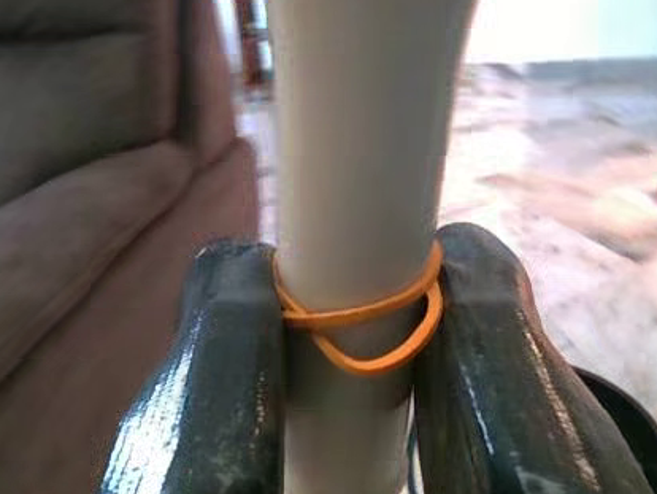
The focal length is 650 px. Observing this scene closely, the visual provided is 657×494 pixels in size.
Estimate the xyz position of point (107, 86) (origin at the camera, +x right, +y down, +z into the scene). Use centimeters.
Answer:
(-33.1, -24.0, 94.9)

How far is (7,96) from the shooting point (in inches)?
38.49

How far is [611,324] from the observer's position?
1399 millimetres

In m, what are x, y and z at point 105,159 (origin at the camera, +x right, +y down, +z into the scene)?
(-0.338, -0.132, 0.964)

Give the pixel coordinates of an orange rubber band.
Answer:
(361, 316)

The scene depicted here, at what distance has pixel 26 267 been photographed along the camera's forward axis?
2.711 ft

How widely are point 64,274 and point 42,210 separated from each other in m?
0.107

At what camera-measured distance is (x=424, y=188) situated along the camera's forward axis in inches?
2.80

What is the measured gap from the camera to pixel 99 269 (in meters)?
0.865

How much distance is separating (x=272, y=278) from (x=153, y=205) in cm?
89.5

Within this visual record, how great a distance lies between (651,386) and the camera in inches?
48.62

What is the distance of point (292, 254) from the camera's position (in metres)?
0.076

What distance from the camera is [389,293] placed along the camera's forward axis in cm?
7.5
